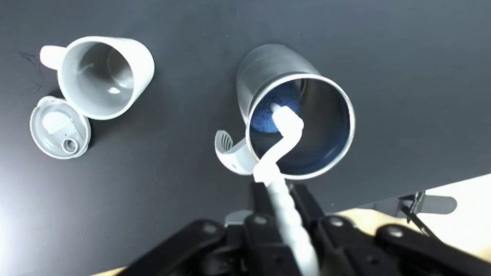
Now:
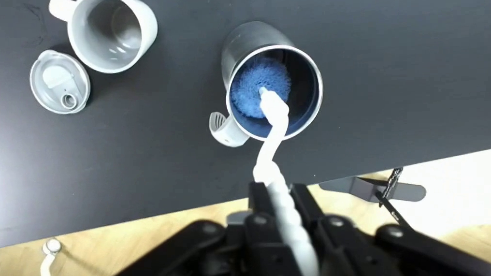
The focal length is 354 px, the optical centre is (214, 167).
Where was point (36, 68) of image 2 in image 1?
[35, 115]
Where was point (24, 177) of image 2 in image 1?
[32, 223]
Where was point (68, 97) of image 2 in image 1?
[69, 142]
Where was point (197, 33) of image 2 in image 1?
[195, 68]
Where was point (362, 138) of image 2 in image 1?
[380, 163]
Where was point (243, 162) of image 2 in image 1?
hidden
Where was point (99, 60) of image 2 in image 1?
[93, 106]
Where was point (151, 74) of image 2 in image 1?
[151, 112]
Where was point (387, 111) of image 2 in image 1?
[405, 133]
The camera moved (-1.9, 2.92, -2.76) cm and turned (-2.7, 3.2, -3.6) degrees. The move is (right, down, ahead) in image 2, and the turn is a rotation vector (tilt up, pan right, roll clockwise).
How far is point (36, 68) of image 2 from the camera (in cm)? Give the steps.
In image 1: (35, 115)
Lens distortion: small
Corrected for the turn = (35, 115) rotated by (2.7, -3.2, 3.6) degrees = (12, 84)
Disparity in x = 12 - 36 = -24 px
Pixels from centre = 12 - 214 = -202 px
Depth = (focal length × move right - pixels from centre × move ahead) / disparity = (354 × (-1.9) - (-202) × (-2.76)) / (-24) = (-672.6 - 557.52) / (-24) = -1230.12 / (-24) = 51.3 cm
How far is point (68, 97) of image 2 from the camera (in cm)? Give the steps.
In image 1: (69, 142)
Lens distortion: small
Corrected for the turn = (69, 142) rotated by (2.7, -3.2, 3.6) degrees = (47, 114)
Disparity in x = 47 - 68 = -21 px
Pixels from centre = 47 - 214 = -167 px
Depth = (focal length × move right - pixels from centre × move ahead) / disparity = (354 × (-1.9) - (-167) × (-2.76)) / (-21) = (-672.6 - 460.92) / (-21) = -1133.52 / (-21) = 54.0 cm
